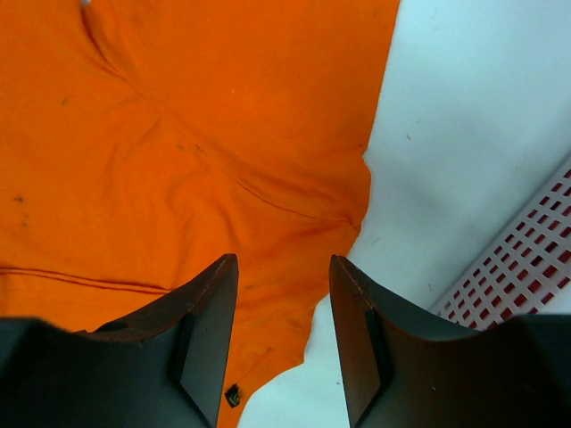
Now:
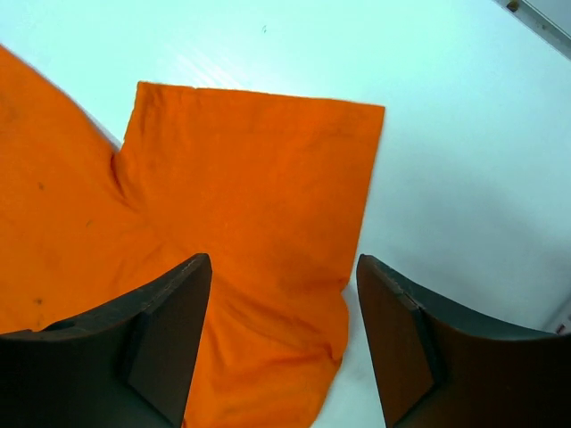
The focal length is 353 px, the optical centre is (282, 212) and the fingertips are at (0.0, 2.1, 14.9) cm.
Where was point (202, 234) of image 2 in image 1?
[207, 103]
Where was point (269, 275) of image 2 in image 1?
[285, 145]
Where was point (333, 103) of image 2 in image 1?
out of view
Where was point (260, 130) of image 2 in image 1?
out of view
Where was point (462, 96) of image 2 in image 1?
out of view
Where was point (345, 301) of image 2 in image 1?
[368, 165]
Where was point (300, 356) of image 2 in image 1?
[319, 226]
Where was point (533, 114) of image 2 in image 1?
out of view
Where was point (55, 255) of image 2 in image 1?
[29, 143]
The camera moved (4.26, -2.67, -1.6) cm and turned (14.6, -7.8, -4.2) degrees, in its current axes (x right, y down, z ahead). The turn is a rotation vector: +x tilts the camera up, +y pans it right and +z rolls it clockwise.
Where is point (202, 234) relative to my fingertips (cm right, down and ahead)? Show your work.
Same point in image 1: (207, 103)
Lens distortion: small
Corrected for the turn = (207, 103) rotated by (-14.6, 7.8, 4.2) degrees = (263, 194)
Parallax in x = 263 - 202 = 61 px
Pixels from centre = 263 - 282 = -19 px
Depth = (focal length × move right - pixels from centre × move ahead) / parallax = (353 × 4.26 - (-19) × (-1.6)) / 61 = (1503.78 - 30.4) / 61 = 1473.38 / 61 = 24.2 cm
Right of the camera = (x - centre x) × depth / focal length = (202 - 282) × 24.2 / 353 = -5.5 cm
Down from the camera = (y - centre y) × depth / focal length = (234 - 212) × 24.2 / 353 = 1.5 cm
From the fingertips = (right, down, depth) - fingertips = (-5.5, 1.5, 24.2) - (0.0, 2.1, 14.9) = (-5.5, -0.6, 9.3) cm
Is that point where the fingertips would close? no
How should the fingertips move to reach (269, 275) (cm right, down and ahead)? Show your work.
Same point in image 1: (285, 145)
Lens distortion: small
Corrected for the turn = (285, 145) rotated by (-14.6, 7.8, 4.2) degrees = (335, 238)
Parallax in x = 335 - 269 = 66 px
Pixels from centre = 335 - 282 = 53 px
Depth = (focal length × move right - pixels from centre × move ahead) / parallax = (353 × 4.26 - 53 × (-1.6)) / 66 = (1503.78 - (-84.8)) / 66 = 1588.58 / 66 = 24.1 cm
Right of the camera = (x - centre x) × depth / focal length = (269 - 282) × 24.1 / 353 = -0.9 cm
Down from the camera = (y - centre y) × depth / focal length = (275 - 212) × 24.1 / 353 = 4.3 cm
From the fingertips = (right, down, depth) - fingertips = (-0.9, 4.3, 24.1) - (0.0, 2.1, 14.9) = (-0.9, 2.2, 9.2) cm
Is that point where the fingertips would close? no
